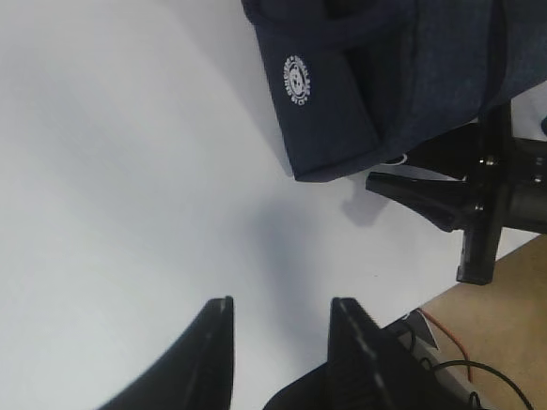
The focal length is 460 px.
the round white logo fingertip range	9.6 inches
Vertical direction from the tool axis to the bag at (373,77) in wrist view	up
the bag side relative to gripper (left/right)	right
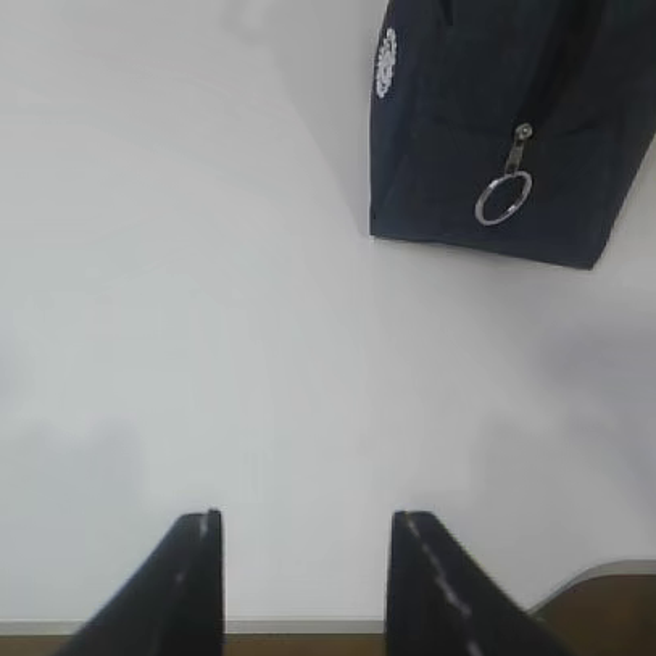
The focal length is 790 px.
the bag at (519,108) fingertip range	7.8 inches
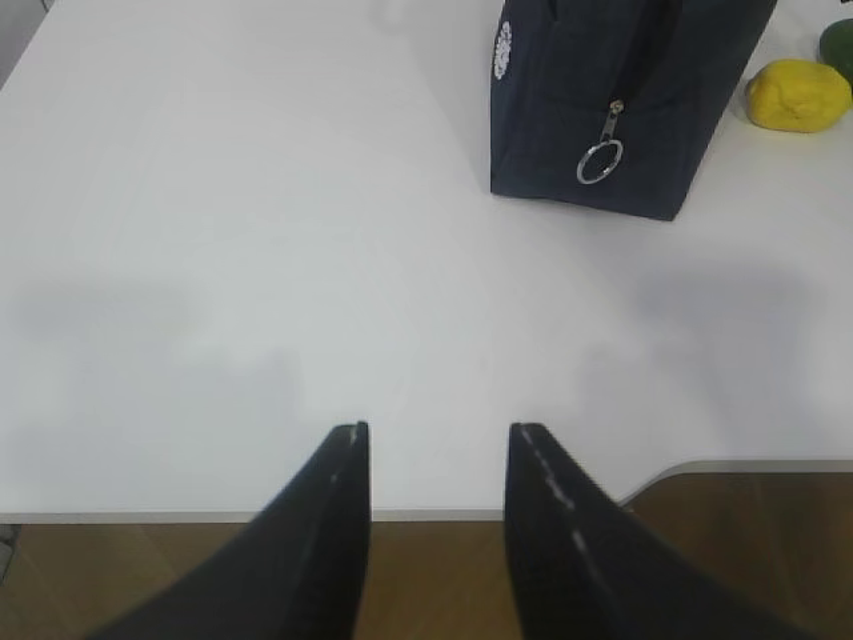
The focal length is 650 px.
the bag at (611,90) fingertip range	7.9 inches
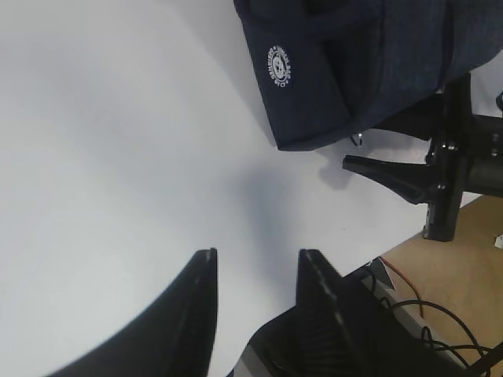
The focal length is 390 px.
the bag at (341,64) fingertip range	7.3 inches
